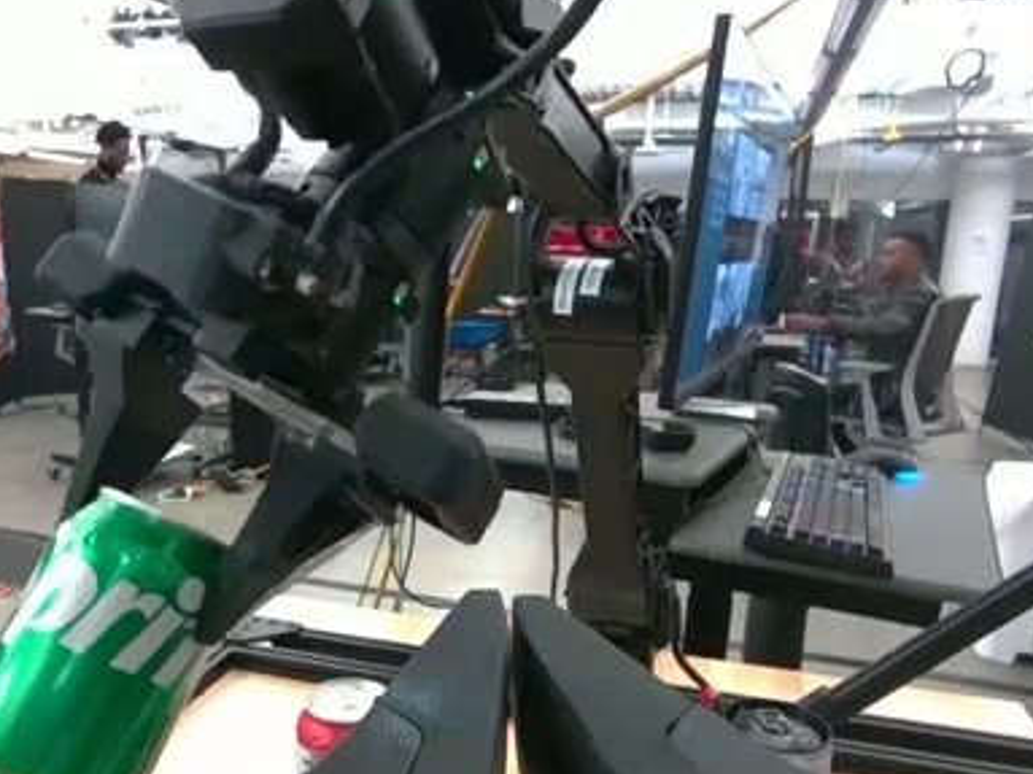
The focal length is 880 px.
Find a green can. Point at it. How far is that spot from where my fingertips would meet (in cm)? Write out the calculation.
Where the fingertips would meet: pixel (509, 630), depth: about 11.0 cm
Green can: pixel (76, 699), depth: about 26.7 cm
Forward = object depth - fingertip depth = 26.7 - 11.0 = 15.7 cm
Right of the fingertips: about -11.8 cm
Down from the fingertips: about 4.9 cm
Total distance = sqrt(forward^2 + right^2 + down^2) = sqrt(15.7^2 + (-11.8)^2 + 4.9^2) = 20.2 cm
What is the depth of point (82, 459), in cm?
31.7
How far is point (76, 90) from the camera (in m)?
5.287
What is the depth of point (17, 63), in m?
5.185
